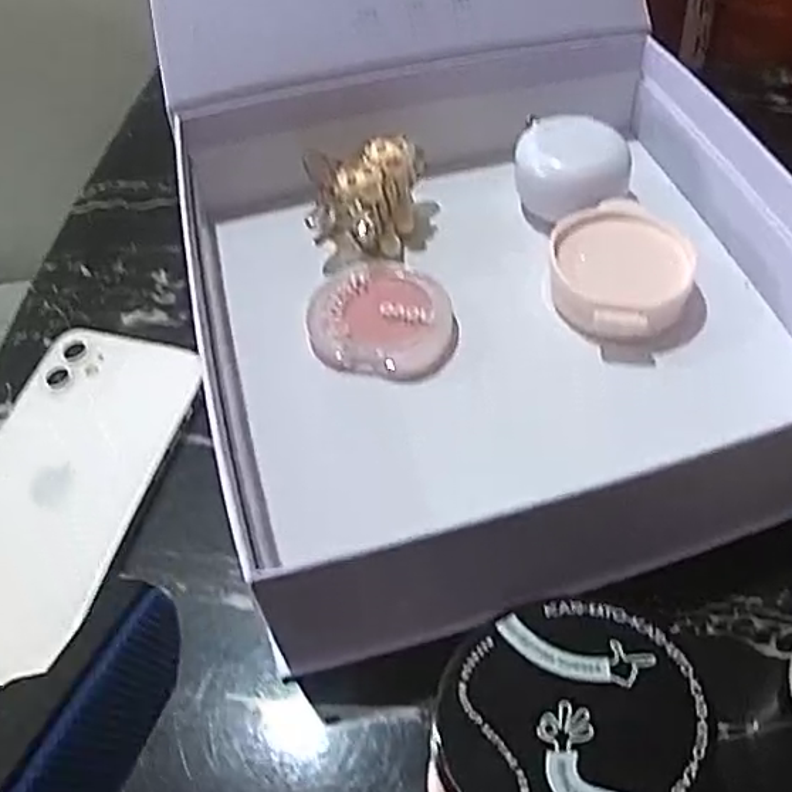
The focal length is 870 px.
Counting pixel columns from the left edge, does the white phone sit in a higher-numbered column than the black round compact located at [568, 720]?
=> No.
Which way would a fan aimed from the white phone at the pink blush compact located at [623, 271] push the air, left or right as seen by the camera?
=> Right.
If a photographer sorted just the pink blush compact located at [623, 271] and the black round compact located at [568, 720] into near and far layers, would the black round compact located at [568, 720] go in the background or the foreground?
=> The foreground.
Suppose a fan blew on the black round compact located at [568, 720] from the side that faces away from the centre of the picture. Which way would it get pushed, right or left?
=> Left.
